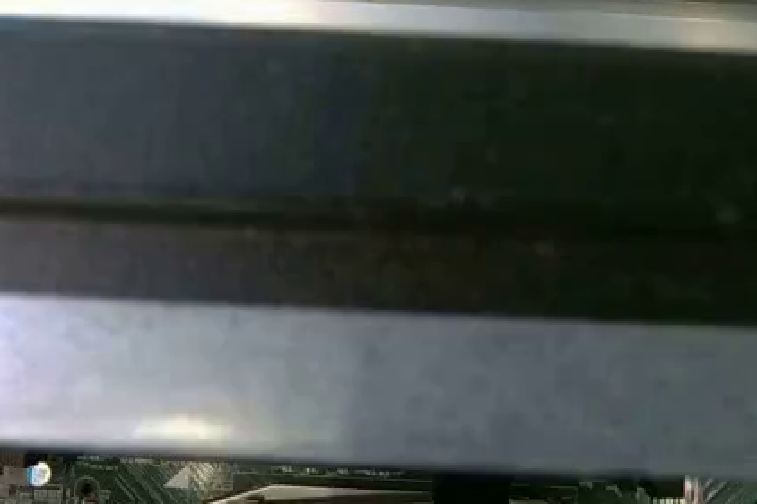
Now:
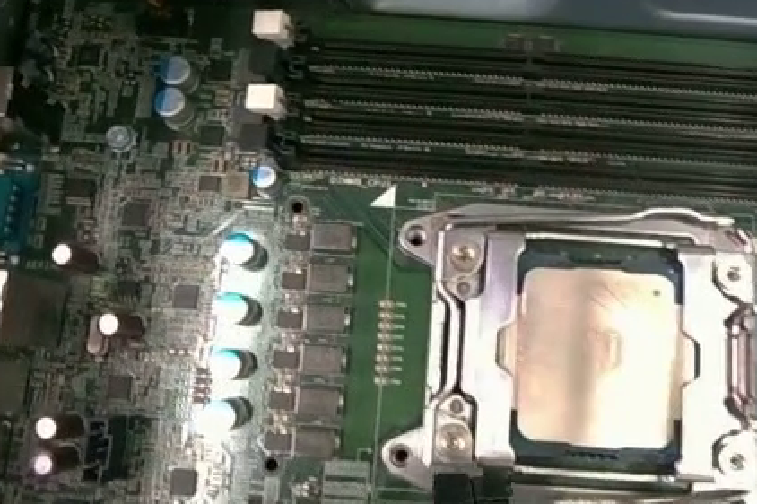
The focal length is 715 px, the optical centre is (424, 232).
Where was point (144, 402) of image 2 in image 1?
out of view
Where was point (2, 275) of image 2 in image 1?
out of view
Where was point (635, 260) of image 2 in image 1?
out of view
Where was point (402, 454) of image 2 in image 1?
out of view
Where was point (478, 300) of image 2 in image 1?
out of view
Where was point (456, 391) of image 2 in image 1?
out of view
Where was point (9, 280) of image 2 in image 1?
out of view
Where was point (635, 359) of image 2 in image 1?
out of view
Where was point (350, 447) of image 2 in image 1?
out of view
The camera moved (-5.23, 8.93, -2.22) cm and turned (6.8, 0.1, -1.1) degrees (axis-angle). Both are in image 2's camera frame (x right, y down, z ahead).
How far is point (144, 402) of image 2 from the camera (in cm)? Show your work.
Same point in image 1: out of view, so can't triangulate
Depth by eye ≈ 17.9 cm
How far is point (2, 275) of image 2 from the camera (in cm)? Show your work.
Same point in image 1: out of view, so can't triangulate
Depth by eye ≈ 15.6 cm
